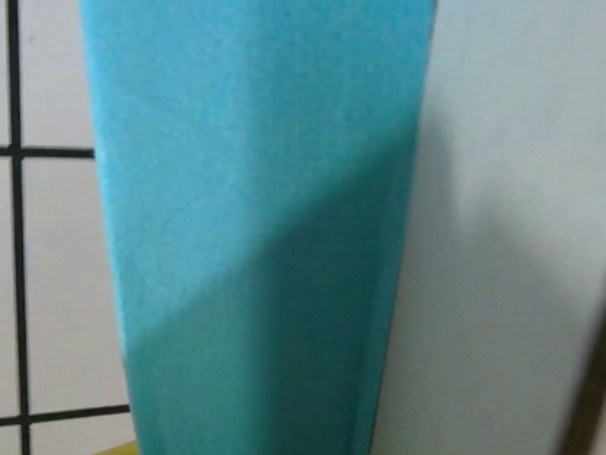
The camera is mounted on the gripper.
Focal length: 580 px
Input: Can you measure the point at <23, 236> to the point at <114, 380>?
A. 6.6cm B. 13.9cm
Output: A. 6.6cm
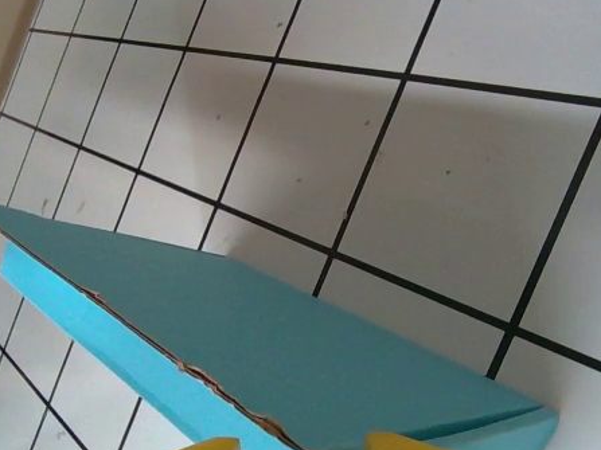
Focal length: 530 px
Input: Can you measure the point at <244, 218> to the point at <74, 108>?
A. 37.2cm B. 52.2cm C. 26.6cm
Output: C. 26.6cm
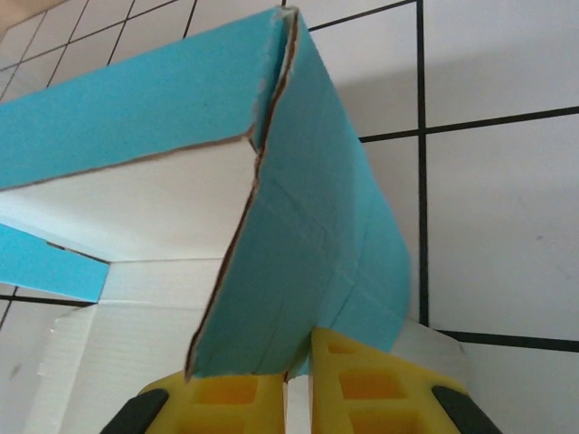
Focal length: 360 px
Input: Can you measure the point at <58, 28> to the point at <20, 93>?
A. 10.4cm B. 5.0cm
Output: A. 10.4cm
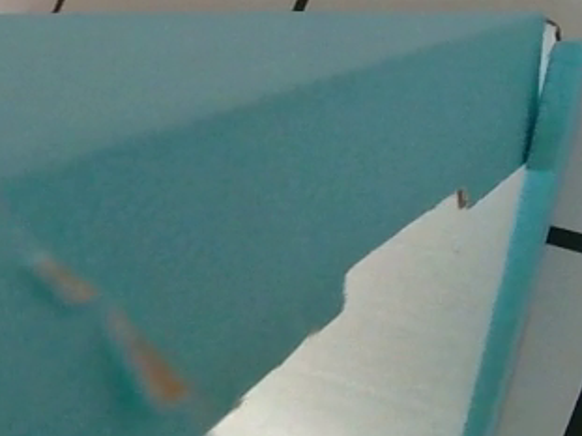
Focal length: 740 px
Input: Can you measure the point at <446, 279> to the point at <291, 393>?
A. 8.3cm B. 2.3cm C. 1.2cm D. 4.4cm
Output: D. 4.4cm
